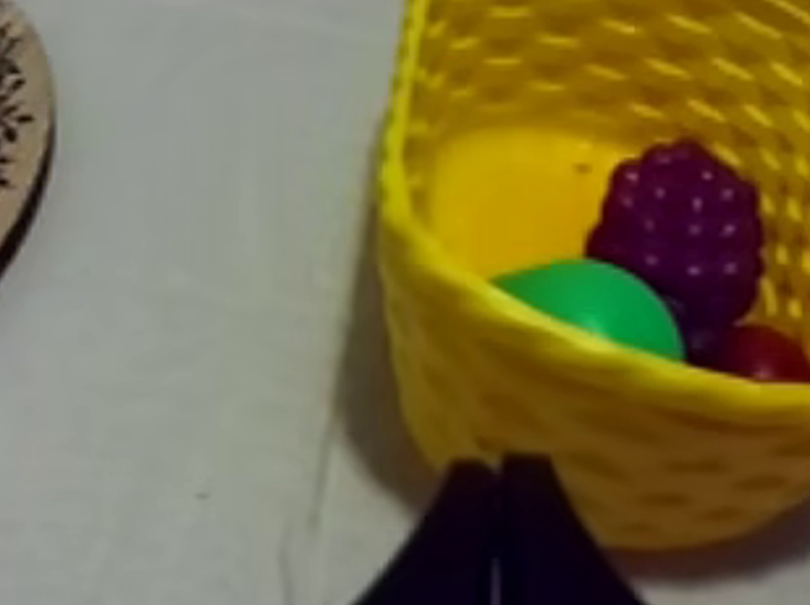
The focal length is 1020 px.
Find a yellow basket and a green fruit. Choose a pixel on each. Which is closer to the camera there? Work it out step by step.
Yellow basket: pixel (596, 27), depth ≈ 40.0 cm
Green fruit: pixel (591, 289), depth ≈ 28.9 cm
Comparison: 28.9 < 40.0
Closer: green fruit
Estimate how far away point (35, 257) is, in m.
0.32
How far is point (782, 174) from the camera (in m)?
0.40
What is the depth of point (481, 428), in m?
0.26
